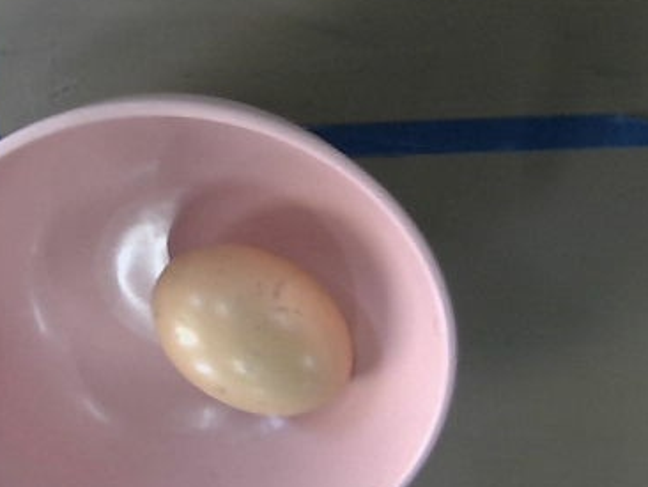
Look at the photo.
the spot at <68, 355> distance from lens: 22.9 centimeters
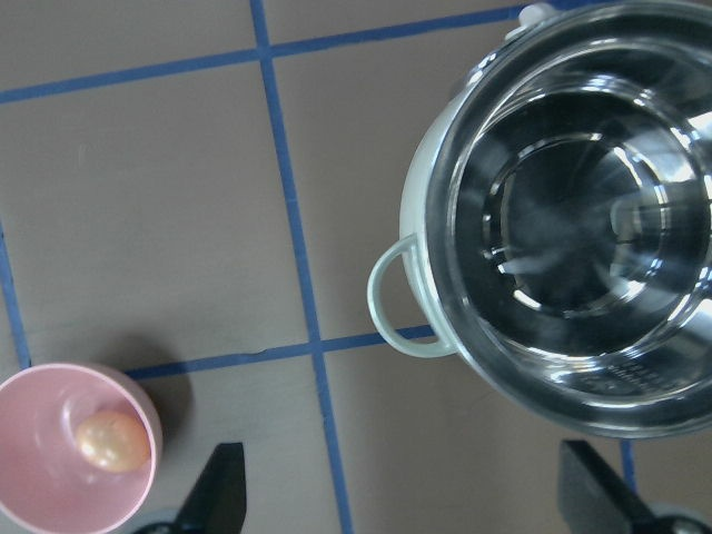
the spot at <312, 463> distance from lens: 43.0 centimeters
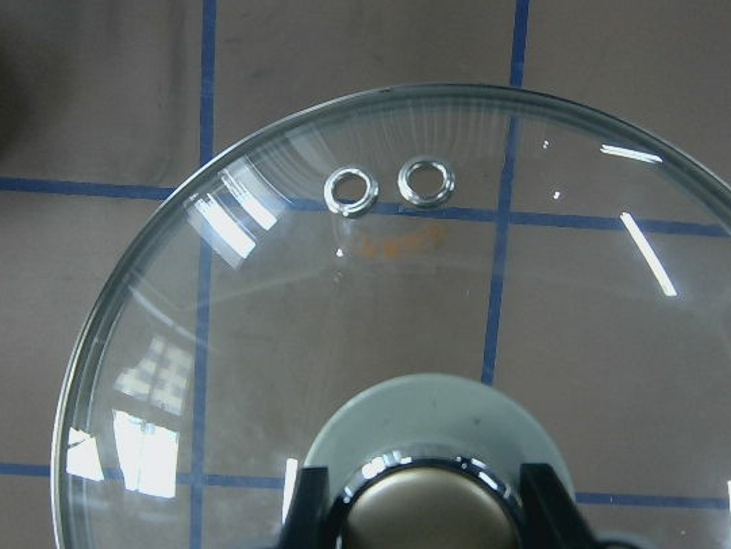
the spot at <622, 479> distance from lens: 52.9 centimeters
